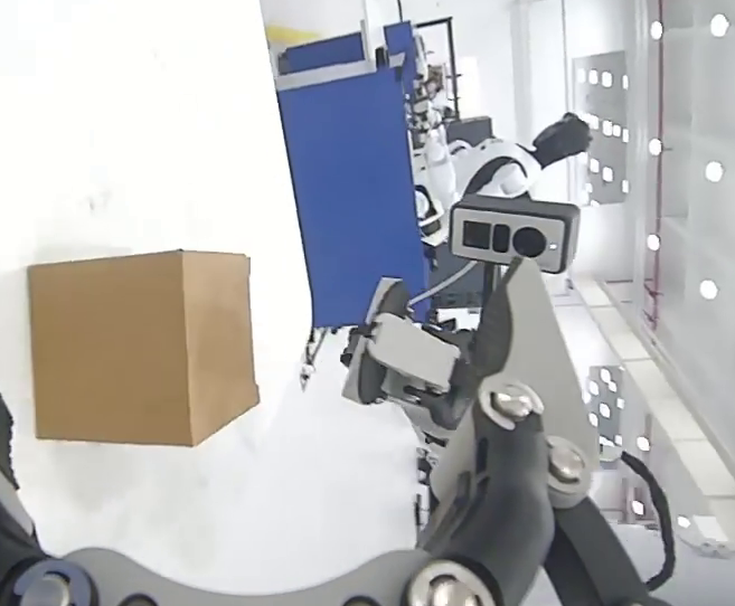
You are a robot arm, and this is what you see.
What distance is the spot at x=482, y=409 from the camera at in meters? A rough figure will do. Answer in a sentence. The depth is 0.09 meters.
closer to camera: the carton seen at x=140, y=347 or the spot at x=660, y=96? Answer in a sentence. That's the carton seen at x=140, y=347.
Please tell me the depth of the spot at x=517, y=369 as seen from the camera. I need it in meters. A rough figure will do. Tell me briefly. 0.11 meters, roughly.
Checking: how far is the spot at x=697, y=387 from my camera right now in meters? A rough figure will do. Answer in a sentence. The spot at x=697, y=387 sits about 7.64 meters away.
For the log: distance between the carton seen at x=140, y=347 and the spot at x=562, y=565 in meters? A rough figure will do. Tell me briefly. Somewhere around 0.18 meters.
